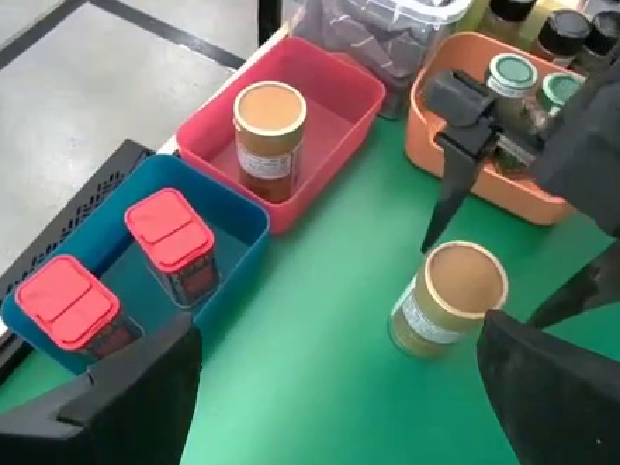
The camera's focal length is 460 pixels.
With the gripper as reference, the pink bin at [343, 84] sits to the right.
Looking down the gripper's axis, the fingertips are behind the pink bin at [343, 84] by 42.2 centimeters.
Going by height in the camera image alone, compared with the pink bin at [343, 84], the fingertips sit lower.
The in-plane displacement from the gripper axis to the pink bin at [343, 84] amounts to 3.8 centimeters to the right and 6.3 centimeters up.
